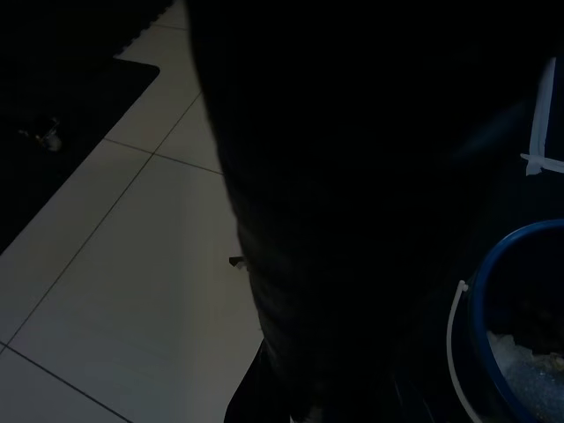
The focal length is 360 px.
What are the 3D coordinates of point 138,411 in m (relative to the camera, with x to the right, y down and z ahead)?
(-0.275, 0.371, 0.657)

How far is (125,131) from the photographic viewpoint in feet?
2.840

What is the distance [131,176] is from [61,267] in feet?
0.826

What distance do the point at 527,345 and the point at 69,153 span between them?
99.2 centimetres

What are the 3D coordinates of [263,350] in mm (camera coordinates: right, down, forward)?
(-5, 28, 72)

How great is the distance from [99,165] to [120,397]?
1.698ft

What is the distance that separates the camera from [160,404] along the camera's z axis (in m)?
0.656

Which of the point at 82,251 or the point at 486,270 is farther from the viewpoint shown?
the point at 82,251

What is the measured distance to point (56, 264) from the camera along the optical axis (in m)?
0.780

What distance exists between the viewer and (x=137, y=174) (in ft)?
2.733

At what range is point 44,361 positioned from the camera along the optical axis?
2.324ft

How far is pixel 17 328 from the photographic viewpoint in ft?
2.427

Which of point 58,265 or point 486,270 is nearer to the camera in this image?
point 486,270

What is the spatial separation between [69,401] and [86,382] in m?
0.044

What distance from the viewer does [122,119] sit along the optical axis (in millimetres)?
876

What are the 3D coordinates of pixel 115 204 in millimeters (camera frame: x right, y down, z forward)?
(-393, -20, 816)

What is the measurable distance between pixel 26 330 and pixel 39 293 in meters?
0.076

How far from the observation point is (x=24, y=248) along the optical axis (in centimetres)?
80.0

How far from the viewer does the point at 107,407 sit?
66.4cm
